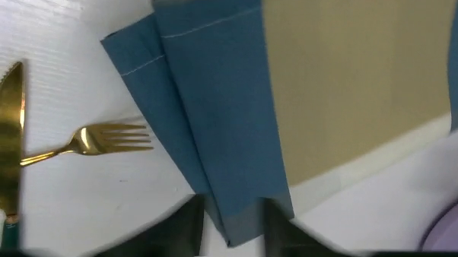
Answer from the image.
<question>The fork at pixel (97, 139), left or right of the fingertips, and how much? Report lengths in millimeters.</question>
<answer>Left 100 mm.</answer>
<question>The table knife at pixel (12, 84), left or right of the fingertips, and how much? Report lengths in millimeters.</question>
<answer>Left 135 mm.</answer>
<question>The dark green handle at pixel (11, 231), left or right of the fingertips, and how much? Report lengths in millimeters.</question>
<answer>Left 172 mm.</answer>
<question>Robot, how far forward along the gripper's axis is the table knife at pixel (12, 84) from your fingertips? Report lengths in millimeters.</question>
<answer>70 mm.</answer>
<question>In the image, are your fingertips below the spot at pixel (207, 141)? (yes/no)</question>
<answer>Yes.</answer>
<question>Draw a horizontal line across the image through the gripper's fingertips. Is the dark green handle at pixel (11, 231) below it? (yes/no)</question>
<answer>Yes.</answer>
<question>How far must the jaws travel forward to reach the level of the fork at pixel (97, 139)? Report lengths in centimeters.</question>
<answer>7.0 cm.</answer>
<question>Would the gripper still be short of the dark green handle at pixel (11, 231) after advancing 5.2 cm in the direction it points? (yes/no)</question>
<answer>No.</answer>
